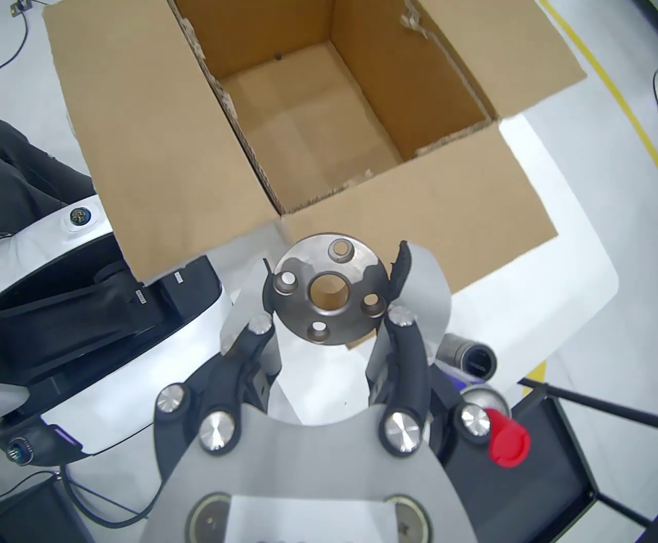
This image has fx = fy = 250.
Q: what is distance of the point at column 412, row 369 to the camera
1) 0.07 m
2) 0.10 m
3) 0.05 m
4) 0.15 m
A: 1
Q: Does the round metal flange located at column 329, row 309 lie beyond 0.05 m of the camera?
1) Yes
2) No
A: 1
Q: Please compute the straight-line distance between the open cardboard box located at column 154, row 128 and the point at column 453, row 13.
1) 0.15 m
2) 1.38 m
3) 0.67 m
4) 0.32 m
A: 4
